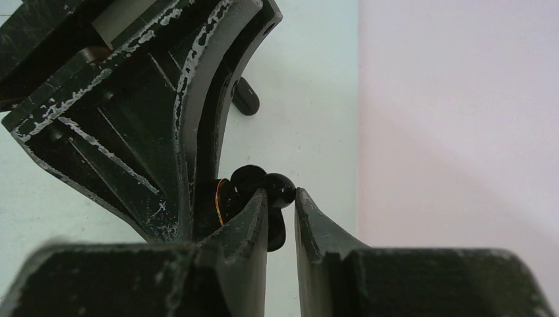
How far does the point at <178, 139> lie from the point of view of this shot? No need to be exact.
around 4 inches
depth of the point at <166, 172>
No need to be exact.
around 4 inches
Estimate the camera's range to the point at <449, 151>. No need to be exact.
around 24 inches
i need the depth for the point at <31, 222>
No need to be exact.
around 10 inches
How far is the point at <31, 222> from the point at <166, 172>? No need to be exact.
around 10 inches
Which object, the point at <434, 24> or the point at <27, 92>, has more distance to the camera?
the point at <434, 24>
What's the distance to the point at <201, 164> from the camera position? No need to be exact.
around 5 inches
